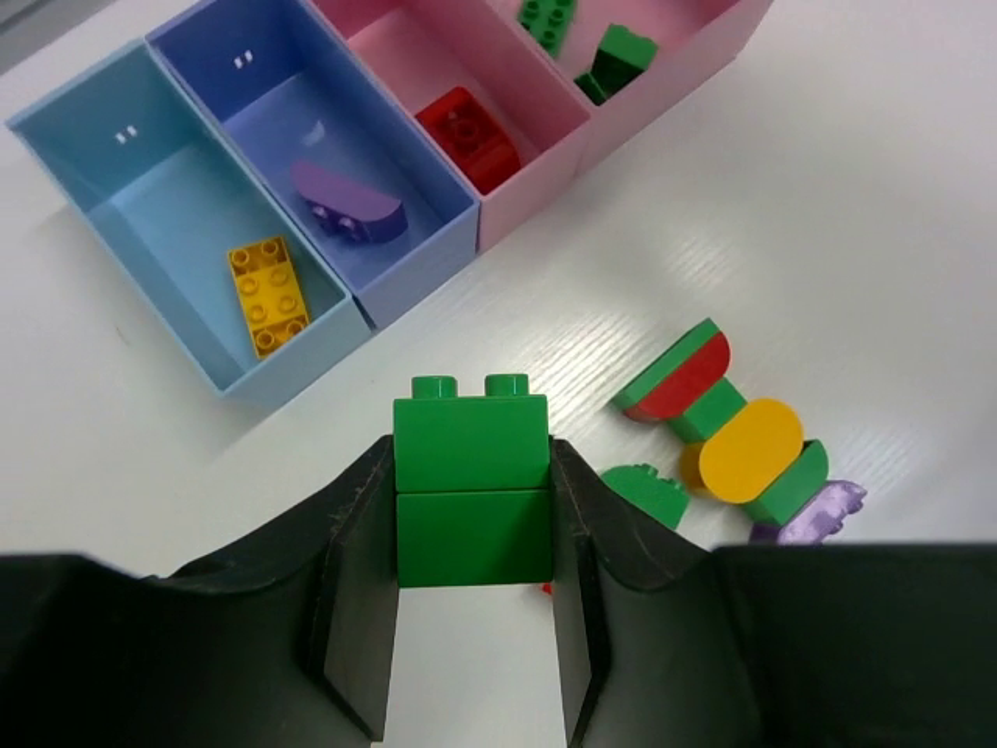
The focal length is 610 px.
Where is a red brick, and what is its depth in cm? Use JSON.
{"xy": [469, 131], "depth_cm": 34.9}
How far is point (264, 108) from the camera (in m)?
0.36
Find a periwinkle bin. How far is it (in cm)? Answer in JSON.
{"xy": [264, 108], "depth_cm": 36.2}
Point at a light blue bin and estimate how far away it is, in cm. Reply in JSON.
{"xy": [147, 187], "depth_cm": 34.8}
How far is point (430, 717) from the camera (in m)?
0.31
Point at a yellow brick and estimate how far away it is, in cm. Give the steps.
Location: (267, 293)
Edge pixels: (240, 306), (300, 288)
Size in pixels = √((300 − 240)² + (306 − 288)²) = 63 px
True size ≈ 3.3 cm
Distance from the camera = focal length × true size ÷ size in pixels = 610 × 3.3 ÷ 63 = 32.0 cm
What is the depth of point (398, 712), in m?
0.31
